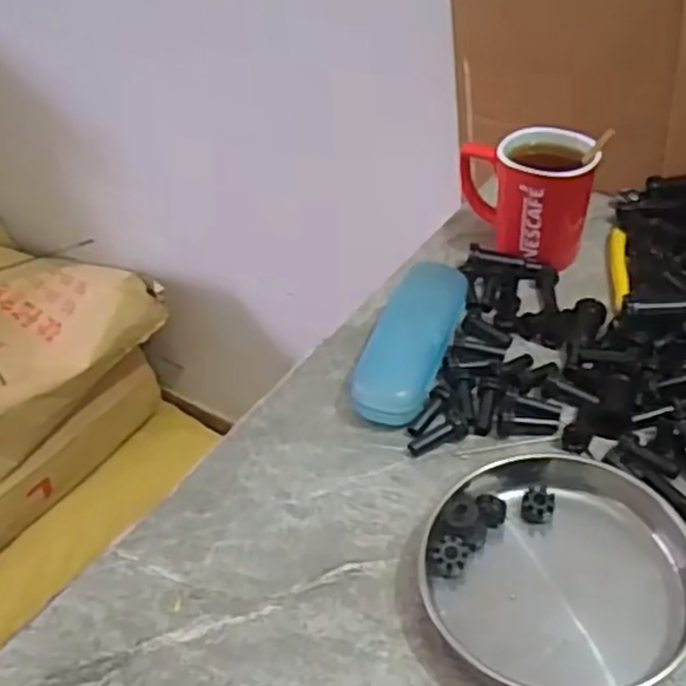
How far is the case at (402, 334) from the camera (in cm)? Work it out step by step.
Edge pixels: (446, 264), (372, 423)
Real size ≈ 11.9 cm
Size in pixels = √((446 - 372)² + (423 - 264)²) = 175 px
Focal length ≈ 780 px
Distance from the camera = focal length · real size / size in pixels = 780 · 11.9 / 175 = 53.0 cm
